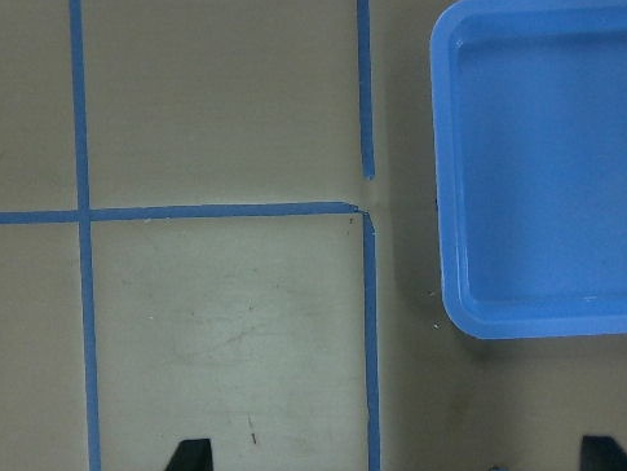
- How much distance separates the camera from the point at [170, 189]?
- Somewhere near 51.5 cm.
- What's the camera depth reading for the point at [449, 384]?
- The camera is 50.2 cm from the point at [449, 384].
- What's the depth to the point at [609, 329]?
- 45.5 cm or so.
- Next, the distance between the point at [449, 384] and the point at [170, 189].
- That's roughly 28.8 cm.
- How far back from the lens is the point at [543, 355]?
- 49.3 cm, roughly.
- Tell me the distance from the viewpoint to the point at [51, 313].
- 53.1 cm.
- Find the distance between the point at [601, 413] and the camera.
- Roughly 49.1 cm from the viewpoint.
- Is the gap between the camera and the point at [427, 232] smaller than 40 cm? True or false?
- false
